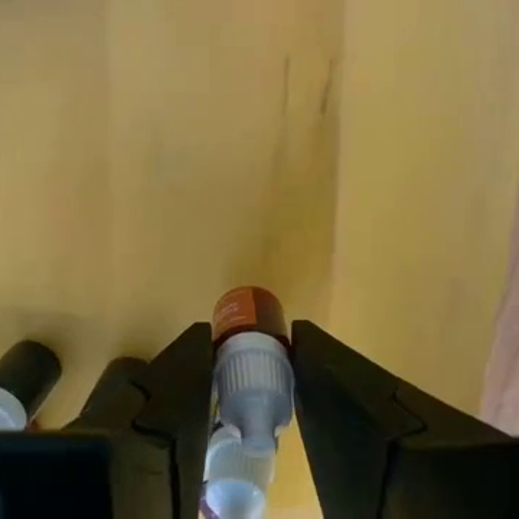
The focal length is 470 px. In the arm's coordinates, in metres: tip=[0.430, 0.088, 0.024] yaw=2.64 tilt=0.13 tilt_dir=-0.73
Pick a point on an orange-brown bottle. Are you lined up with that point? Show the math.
Orange-brown bottle: at (250, 359)
Where the gripper would land: (255, 345)
Error right in the picture ~ -0.001 m
Error up in the picture ~ 0.005 m, ignoring height (the point only appears below the landing spot because of the viewpoint)
Picture right, in the arm's axes = (cos(yaw), sin(yaw)) = (cos(2.64), sin(2.64)) = (-0.877, 0.481)
Picture up, in the arm's axes = (-sin(yaw), cos(yaw)) = (-0.481, -0.877)
Move = error right * picture right + error up * picture up = -0.001 * (-0.877, 0.481) + 0.005 * (-0.481, -0.877) = (-0.002, -0.005) m
Goal = tip + move = (0.430, 0.088) + (-0.002, -0.005) = (0.428, 0.083) m
Length of the move = sqrt((-0.002)**2 + (-0.005)**2) = 0.005 m
Lined up (within 0.02 m)? 0.005 < 0.02, so yes
